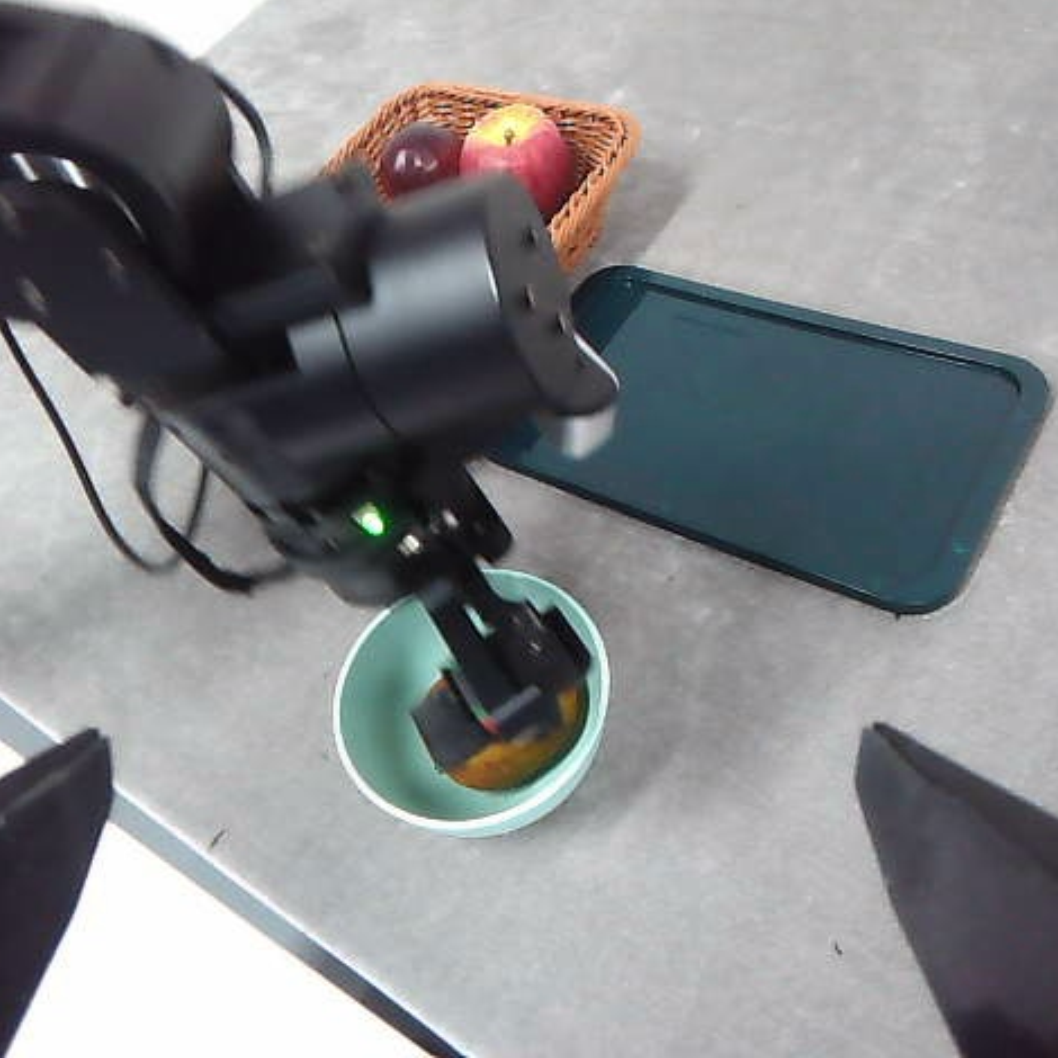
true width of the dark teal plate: 22 cm
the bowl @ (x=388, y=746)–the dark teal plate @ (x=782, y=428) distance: 26 cm
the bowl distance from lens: 45 cm
